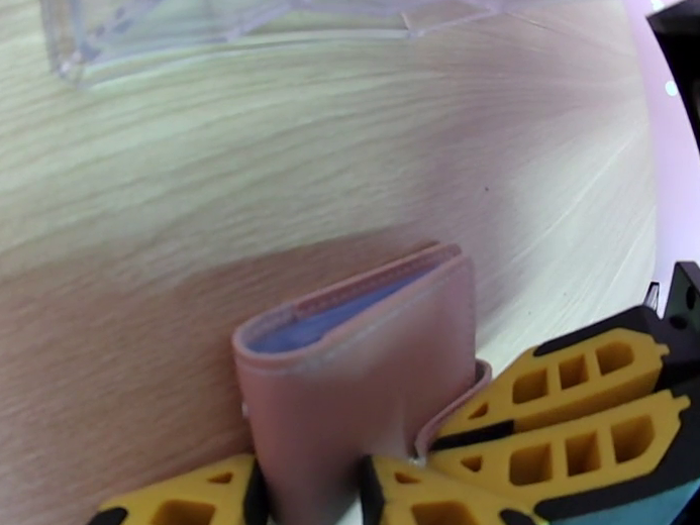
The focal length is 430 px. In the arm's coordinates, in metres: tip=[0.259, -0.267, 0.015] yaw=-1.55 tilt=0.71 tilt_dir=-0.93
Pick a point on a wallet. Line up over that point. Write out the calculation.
Wallet: at (354, 370)
Going straight down, the gripper lands at: (316, 470)
Error right in the picture ≈ 0.003 m
Error up in the picture ≈ 0.028 m
Picture right, in the arm's axes = (cos(yaw), sin(yaw)) = (cos(-1.55), sin(-1.55)) = (0.021, -1.000)
Picture up, in the arm's axes = (-sin(yaw), cos(yaw)) = (1.000, 0.021)
Move = error right * picture right + error up * picture up = 0.003 * (0.021, -1.000) + 0.028 * (1.000, 0.021) = (0.028, -0.002) m
New position = tip + move = (0.259, -0.267) + (0.028, -0.002) = (0.287, -0.269) m
Length of the move = sqrt(0.028^2 + (-0.002)^2) = 0.028 m
Lined up before moving (within 0.02 m)? 0.028 >= 0.02, so no
